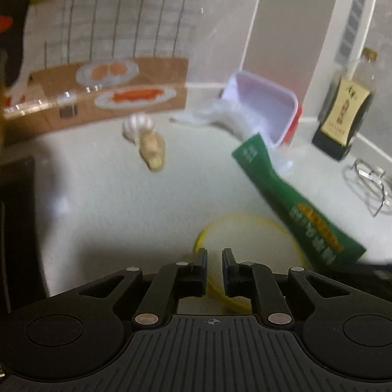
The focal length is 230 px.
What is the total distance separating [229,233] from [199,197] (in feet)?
0.198

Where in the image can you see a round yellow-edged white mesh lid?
[251,238]

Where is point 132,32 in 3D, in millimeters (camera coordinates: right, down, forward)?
(-116, -285, 308)

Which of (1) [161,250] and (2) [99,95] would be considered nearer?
(1) [161,250]

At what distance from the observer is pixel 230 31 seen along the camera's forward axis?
15.55 inches

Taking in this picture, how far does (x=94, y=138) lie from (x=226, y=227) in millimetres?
254

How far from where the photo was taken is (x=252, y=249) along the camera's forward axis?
0.731 ft

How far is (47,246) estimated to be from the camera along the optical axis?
0.603 feet

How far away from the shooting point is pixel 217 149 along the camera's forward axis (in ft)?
1.193

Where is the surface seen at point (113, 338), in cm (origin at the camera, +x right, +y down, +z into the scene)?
(-2.4, 3.9, 5.1)

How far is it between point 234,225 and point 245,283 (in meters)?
0.146

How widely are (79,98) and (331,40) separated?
0.475 meters

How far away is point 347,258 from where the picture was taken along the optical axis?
184 mm

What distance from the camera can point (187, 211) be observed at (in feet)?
0.826

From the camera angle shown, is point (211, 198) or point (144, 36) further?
point (144, 36)

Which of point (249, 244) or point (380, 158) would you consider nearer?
point (249, 244)

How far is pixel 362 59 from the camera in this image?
303 millimetres

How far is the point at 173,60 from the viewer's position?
0.387 metres
